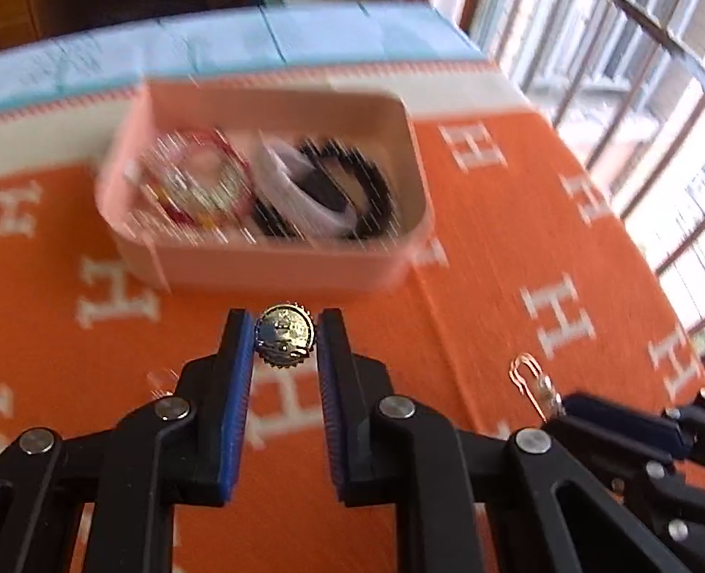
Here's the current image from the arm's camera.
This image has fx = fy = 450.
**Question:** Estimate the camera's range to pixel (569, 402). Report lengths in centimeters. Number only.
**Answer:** 16.2

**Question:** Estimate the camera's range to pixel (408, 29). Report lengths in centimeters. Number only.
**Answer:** 42.1

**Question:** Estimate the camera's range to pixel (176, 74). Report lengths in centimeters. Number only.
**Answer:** 33.0

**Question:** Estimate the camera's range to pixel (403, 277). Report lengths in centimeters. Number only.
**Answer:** 26.5

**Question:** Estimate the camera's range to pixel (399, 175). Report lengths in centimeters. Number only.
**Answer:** 28.0

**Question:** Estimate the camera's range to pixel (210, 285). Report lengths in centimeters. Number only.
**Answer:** 23.7

